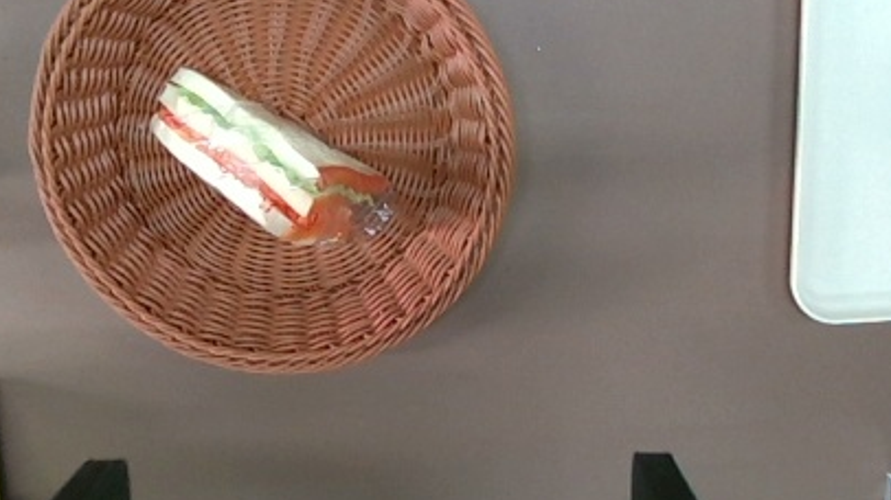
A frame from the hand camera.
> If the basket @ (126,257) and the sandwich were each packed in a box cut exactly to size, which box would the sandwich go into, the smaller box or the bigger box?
the smaller box
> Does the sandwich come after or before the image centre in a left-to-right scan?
before
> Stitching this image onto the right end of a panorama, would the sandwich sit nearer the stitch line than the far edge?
yes
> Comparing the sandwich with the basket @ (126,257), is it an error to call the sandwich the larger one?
yes
